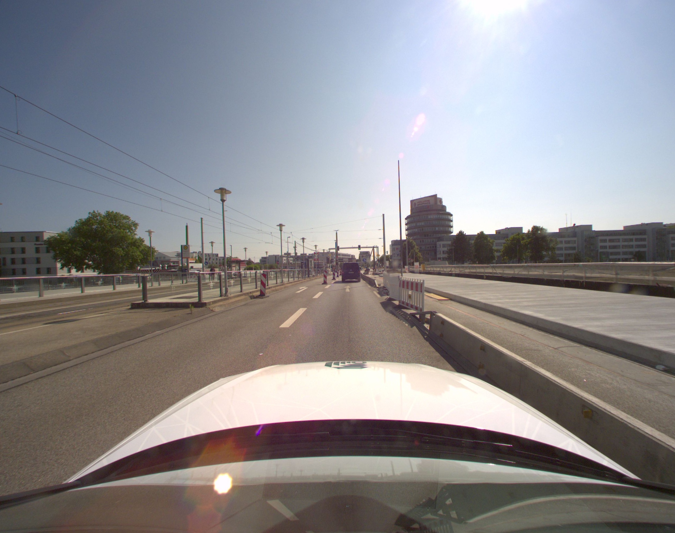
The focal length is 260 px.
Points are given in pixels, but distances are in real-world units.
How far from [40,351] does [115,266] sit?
282 feet

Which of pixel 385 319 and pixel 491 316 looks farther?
pixel 491 316

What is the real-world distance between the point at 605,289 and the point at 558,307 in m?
5.84

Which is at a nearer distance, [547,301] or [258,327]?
[258,327]

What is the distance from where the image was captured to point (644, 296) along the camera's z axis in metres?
8.07

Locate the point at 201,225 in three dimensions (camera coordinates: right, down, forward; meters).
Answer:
(-21.06, -6.37, 40.10)

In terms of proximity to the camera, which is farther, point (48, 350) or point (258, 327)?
point (258, 327)

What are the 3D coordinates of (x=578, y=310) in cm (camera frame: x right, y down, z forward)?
(643, 115, 670)

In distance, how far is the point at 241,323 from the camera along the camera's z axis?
22.9 ft

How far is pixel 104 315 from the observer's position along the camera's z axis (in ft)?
25.9

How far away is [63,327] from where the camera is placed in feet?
20.7

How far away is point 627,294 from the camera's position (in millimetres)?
8593

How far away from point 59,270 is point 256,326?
101493 millimetres

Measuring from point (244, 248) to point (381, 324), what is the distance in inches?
1412

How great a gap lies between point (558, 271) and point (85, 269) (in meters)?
101

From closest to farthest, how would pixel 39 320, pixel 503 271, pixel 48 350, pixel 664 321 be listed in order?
pixel 48 350 < pixel 664 321 < pixel 39 320 < pixel 503 271

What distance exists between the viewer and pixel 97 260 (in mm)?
74570

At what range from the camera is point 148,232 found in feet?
68.0

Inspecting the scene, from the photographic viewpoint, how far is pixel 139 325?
629cm

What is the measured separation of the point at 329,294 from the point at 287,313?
539cm

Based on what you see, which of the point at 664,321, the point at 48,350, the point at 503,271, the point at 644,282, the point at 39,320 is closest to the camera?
the point at 48,350

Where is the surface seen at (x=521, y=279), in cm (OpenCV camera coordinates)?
(1151, 77, 1573)

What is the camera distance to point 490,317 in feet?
24.5
